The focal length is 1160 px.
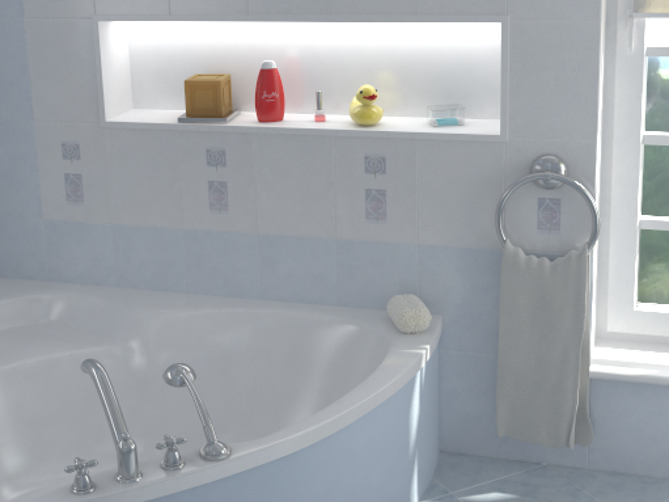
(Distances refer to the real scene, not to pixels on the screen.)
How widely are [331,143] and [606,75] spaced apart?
2.69 ft

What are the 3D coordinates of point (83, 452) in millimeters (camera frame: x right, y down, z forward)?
(-761, 608, 3524)

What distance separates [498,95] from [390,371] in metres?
0.91

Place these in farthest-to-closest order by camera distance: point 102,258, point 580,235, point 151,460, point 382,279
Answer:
point 102,258, point 382,279, point 580,235, point 151,460

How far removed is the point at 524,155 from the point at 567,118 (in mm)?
160

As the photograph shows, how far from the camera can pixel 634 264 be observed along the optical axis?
3.50 metres

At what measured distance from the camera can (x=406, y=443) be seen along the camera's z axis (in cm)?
324

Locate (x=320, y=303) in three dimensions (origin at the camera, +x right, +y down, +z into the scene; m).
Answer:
(-0.05, 0.16, 3.62)

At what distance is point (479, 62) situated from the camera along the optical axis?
3440 millimetres

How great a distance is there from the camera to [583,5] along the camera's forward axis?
10.2ft

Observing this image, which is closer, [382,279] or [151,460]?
[151,460]

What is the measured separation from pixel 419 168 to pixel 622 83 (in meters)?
0.63

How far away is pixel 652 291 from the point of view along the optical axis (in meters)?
3.53

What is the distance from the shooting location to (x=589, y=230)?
10.9ft

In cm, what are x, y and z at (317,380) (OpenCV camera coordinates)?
(-5, 39, 354)

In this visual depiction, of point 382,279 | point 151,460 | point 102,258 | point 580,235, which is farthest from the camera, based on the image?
point 102,258

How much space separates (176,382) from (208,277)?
91cm

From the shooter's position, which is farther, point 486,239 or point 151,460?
point 486,239

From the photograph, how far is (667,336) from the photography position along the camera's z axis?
139 inches

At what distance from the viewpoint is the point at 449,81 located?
3.49 meters

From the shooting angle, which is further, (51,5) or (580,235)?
(51,5)

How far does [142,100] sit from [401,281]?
106cm

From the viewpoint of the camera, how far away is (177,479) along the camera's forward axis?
2631 mm
